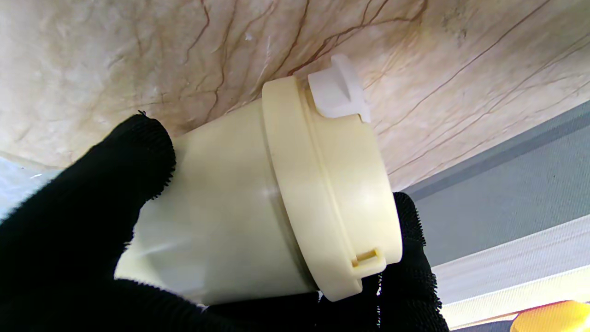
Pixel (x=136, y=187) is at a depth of 0.07 metres.
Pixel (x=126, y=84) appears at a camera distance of 0.10 metres.
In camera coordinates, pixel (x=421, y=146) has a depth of 0.21 metres.
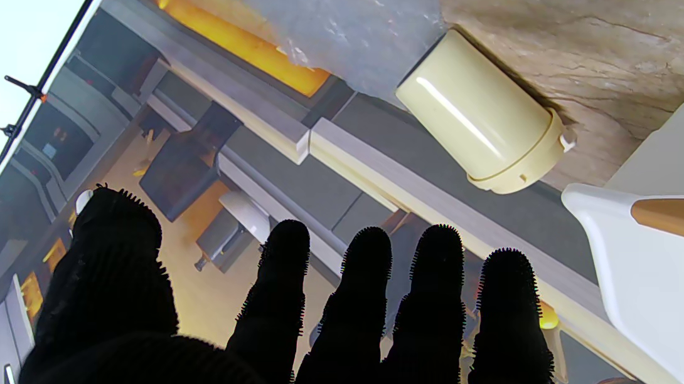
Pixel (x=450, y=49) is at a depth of 0.28 metres.
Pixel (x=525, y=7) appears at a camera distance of 0.24 metres.
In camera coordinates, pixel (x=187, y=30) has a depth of 0.89 metres.
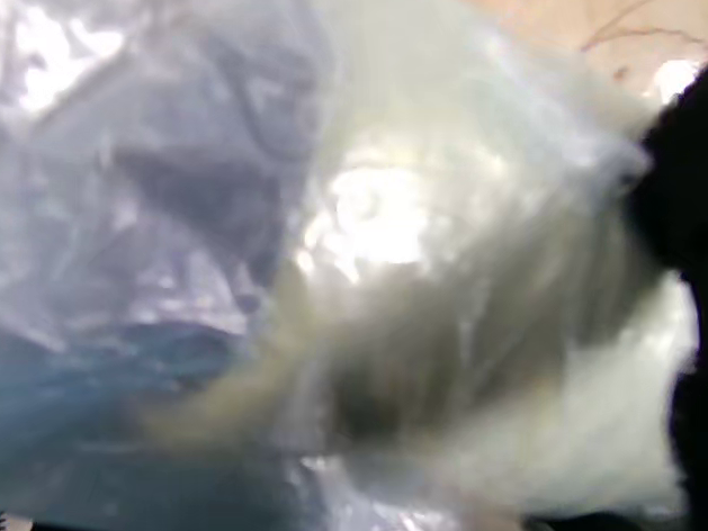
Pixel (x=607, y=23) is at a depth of 0.17 metres.
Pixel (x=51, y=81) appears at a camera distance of 0.09 metres.
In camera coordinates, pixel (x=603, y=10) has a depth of 0.17 metres.
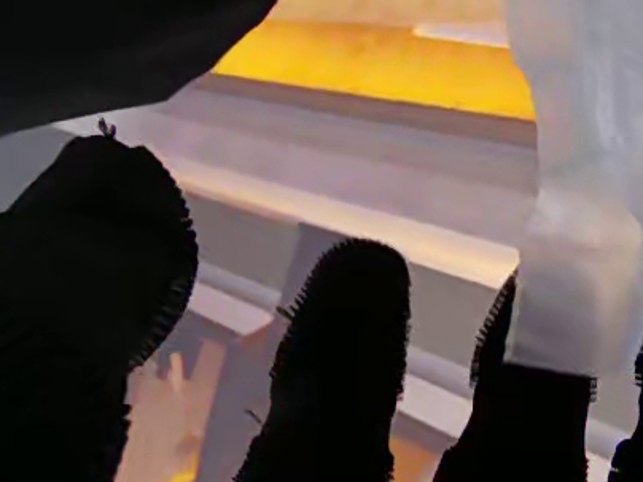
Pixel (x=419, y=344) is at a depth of 0.61 metres.
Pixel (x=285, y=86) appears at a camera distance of 0.79 metres.
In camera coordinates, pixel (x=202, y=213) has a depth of 0.83 metres.
